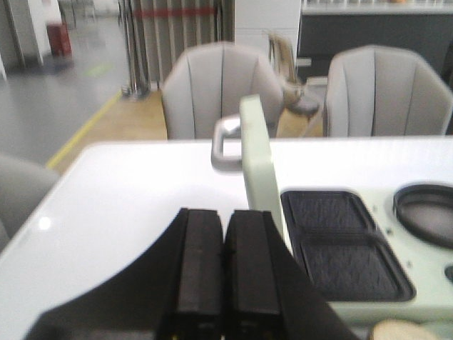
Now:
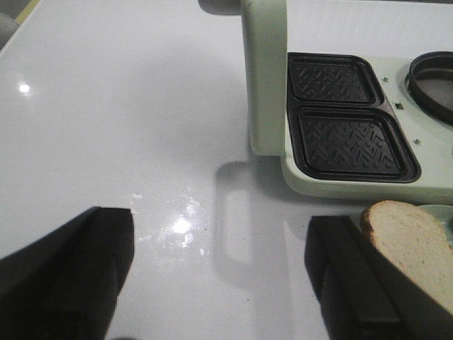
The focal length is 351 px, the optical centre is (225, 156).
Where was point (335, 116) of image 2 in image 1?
[334, 243]
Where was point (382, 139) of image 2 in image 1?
[378, 262]
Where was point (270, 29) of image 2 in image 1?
[265, 182]
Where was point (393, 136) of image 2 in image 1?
[387, 259]
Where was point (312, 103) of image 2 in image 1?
[312, 232]
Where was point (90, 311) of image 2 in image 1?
on the gripper
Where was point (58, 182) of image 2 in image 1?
hidden
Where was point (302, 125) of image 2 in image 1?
[305, 252]
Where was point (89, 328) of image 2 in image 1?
on the gripper
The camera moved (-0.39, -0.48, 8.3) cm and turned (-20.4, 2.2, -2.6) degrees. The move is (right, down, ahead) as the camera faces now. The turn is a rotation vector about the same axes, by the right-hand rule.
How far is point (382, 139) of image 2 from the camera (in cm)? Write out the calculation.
In image 1: (378, 262)
Lens distortion: small
With the camera's turn undone = (378, 262) rotated by (20.4, -2.2, 2.6) degrees = (354, 139)
Parallax in x = 354 − 382 = -28 px
Pixels from centre = 354 − 225 = 129 px
Depth = (focal length × move right − pixels from centre × move ahead) / parallax = (351 × (-0.39) − 129 × 8.3) / (-28) = (-136.89 − 1070.7) / (-28) = -1207.59 / (-28) = 43.1 cm
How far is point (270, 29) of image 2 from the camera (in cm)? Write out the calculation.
In image 1: (265, 182)
Lens distortion: small
With the camera's turn undone = (265, 182) rotated by (20.4, -2.2, 2.6) degrees = (254, 56)
Parallax in y = 56 − 29 = 27 px
Pixels from centre = 56 − 156 = -100 px
Depth = (focal length × move down − pixels from centre × move ahead) / parallax = (351 × (-0.48) − (-100) × 8.3) / 27 = (-168.48 − (-830)) / 27 = 661.52 / 27 = 24.5 cm
